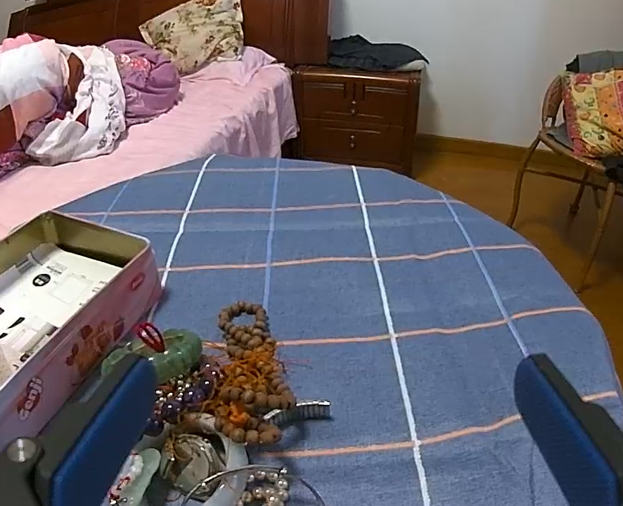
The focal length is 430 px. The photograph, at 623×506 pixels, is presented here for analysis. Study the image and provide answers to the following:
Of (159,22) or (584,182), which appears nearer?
(584,182)

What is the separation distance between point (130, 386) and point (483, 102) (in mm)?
2216

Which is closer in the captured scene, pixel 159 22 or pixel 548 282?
pixel 548 282

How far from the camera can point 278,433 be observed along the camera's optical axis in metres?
0.20

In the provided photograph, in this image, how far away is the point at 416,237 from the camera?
0.40 meters

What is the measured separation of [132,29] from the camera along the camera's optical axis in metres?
1.80

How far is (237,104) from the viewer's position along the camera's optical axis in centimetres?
132.4

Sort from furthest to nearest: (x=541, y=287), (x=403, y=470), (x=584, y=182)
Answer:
1. (x=584, y=182)
2. (x=541, y=287)
3. (x=403, y=470)

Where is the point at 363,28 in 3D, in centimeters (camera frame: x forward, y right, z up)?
(187.4, 24.5, 108.3)

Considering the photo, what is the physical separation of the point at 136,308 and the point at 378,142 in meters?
1.60

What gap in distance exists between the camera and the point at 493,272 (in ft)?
1.14

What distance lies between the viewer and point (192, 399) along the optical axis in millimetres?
220

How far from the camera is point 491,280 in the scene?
0.34 m

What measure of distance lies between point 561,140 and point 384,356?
127.7 cm

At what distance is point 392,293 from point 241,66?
4.958 ft

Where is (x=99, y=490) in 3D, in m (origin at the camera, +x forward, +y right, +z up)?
(0.070, -0.043, -0.049)

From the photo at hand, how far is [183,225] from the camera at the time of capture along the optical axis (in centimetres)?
42.2
